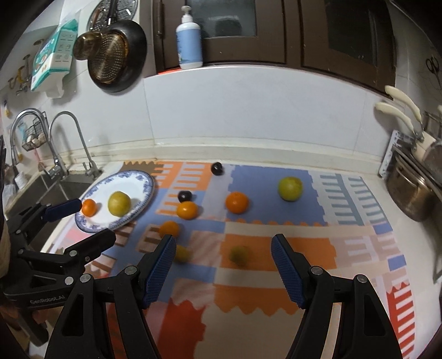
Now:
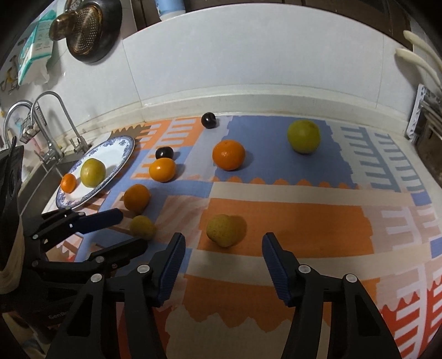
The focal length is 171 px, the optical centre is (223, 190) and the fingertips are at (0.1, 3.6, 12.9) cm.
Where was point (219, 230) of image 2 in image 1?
[234, 254]
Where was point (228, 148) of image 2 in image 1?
[237, 199]
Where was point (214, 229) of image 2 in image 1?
[231, 253]
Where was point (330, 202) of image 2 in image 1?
[306, 236]
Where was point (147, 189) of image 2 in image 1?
[177, 225]
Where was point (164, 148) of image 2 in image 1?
[185, 192]
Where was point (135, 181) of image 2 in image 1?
[162, 216]
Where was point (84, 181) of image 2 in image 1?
[113, 211]
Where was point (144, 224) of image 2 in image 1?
[180, 251]
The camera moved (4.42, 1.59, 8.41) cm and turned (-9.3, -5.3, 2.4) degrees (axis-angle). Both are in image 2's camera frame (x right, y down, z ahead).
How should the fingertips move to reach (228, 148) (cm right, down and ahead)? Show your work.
Same point in image 1: (237, 199)
Lens distortion: small
Without the rotation = (237, 199) rotated by (9.3, 5.3, -2.4) degrees = (253, 170)
Parallax in x = 253 - 228 = 25 px
Pixels from centre = 253 - 223 = 30 px
Depth = (focal length * move right - pixels from centre * move ahead) / parallax = (171 * 4.42 - 30 * 8.41) / 25 = (755.82 - 252.3) / 25 = 503.52 / 25 = 20.1 cm
Right of the camera = (x - centre x) * depth / focal length = (228 - 223) * 20.1 / 171 = 0.6 cm
Down from the camera = (y - centre y) * depth / focal length = (148 - 190) * 20.1 / 171 = -4.9 cm
From the fingertips = (right, down, depth) - fingertips = (0.6, -4.9, 20.1) - (0.1, 3.6, 12.9) = (0.5, -8.5, 7.2) cm
Between the fingers? no
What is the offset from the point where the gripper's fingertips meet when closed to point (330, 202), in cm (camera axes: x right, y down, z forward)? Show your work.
Same point in image 1: (306, 236)
Lens distortion: too large to triangulate
Depth ≈ 16.0 cm
Right of the camera ≈ 11.7 cm
Down from the camera ≈ 1.4 cm
From the fingertips = (right, down, depth) - fingertips = (11.7, 1.4, 16.0) - (0.1, 3.6, 12.9) = (11.6, -2.2, 3.1) cm
Between the fingers? no
